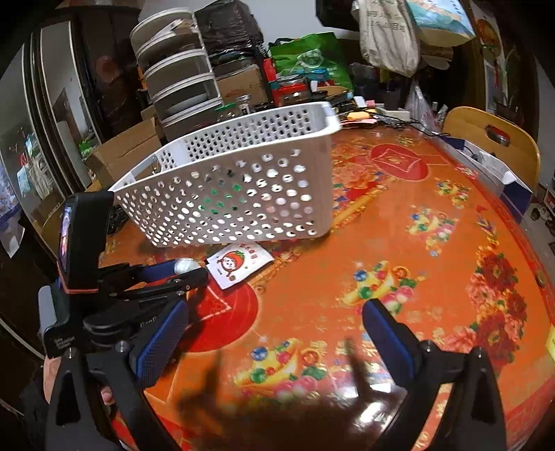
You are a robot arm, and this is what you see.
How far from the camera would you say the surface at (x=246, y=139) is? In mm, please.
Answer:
351
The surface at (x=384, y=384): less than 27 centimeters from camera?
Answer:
yes
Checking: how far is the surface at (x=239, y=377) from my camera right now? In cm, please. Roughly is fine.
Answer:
15
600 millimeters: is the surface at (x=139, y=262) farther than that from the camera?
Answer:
no
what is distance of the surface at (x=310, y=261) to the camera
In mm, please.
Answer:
223
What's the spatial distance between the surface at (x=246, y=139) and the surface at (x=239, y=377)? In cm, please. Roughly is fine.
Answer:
36
